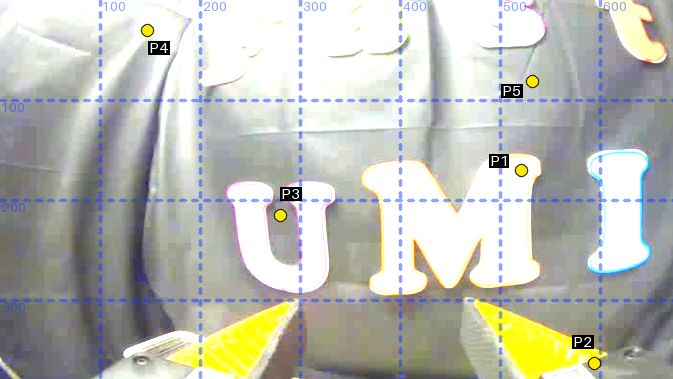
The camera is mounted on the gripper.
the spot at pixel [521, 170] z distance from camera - 22 inches.
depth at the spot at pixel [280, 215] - 30 inches.
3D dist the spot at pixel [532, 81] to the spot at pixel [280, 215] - 27 inches.
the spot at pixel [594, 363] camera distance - 2 inches.
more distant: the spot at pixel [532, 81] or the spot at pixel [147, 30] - The spot at pixel [147, 30].
